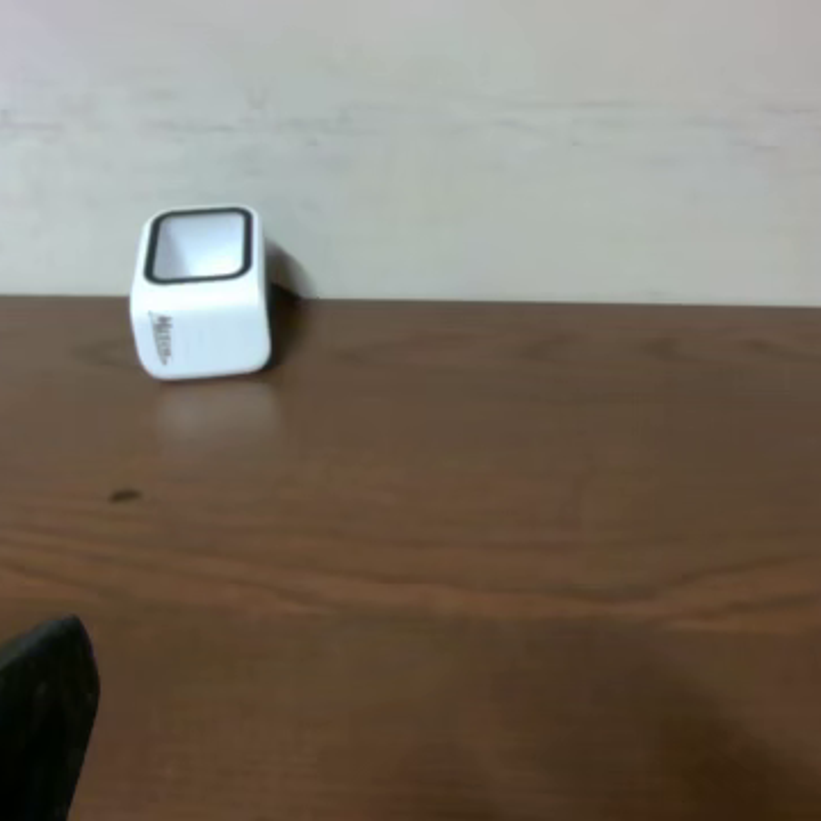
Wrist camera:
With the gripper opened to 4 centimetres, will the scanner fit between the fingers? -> no
